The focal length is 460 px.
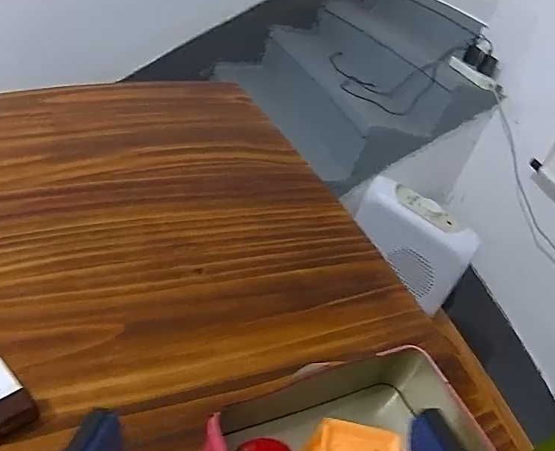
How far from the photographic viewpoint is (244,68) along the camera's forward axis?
1.948m

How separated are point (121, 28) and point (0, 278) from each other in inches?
64.10

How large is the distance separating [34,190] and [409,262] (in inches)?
25.23

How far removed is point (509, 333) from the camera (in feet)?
4.173

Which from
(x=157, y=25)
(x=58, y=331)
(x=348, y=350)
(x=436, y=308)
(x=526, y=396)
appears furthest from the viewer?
(x=157, y=25)

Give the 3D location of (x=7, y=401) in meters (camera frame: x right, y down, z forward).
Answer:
(-0.186, 0.114, 0.261)

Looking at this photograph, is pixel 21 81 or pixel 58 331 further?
pixel 21 81

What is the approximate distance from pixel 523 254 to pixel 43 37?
1.888 metres

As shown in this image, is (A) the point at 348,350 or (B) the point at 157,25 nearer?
(A) the point at 348,350

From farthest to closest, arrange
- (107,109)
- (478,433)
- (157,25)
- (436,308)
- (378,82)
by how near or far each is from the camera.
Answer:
(157,25) → (378,82) → (436,308) → (107,109) → (478,433)

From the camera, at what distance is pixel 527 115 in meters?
1.208

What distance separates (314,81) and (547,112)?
2.590 ft

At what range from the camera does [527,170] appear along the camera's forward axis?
3.980 ft

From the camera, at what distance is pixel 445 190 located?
152.8cm

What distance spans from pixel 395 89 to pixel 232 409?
1408 mm

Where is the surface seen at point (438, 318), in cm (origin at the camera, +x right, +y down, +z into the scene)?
(33.9, 18.8, 91.4)

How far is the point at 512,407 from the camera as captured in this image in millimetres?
1199

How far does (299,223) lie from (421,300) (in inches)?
17.05

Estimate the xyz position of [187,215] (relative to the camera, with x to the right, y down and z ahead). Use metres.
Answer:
(-0.097, -0.011, 0.491)

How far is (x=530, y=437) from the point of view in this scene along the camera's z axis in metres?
1.108

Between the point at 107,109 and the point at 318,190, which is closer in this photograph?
the point at 318,190

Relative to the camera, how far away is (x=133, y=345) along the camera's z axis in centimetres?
34.7

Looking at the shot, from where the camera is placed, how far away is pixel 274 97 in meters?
1.754
